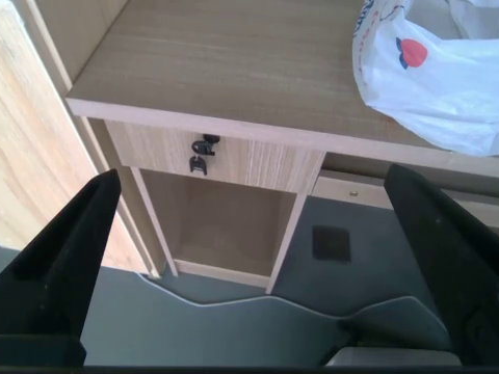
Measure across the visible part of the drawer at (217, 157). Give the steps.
Real size ≈ 29.3 cm
Edges: (114, 141), (317, 173)
Apparent size = √((317 − 114)² + (173 − 141)²) = 206 px
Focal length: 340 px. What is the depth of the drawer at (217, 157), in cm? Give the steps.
Distance = focal length × real size / apparent size = 340 × 29.3 / 206 = 48.4 cm
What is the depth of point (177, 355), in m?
0.915
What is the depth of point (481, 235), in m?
0.089
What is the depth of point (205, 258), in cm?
93.7
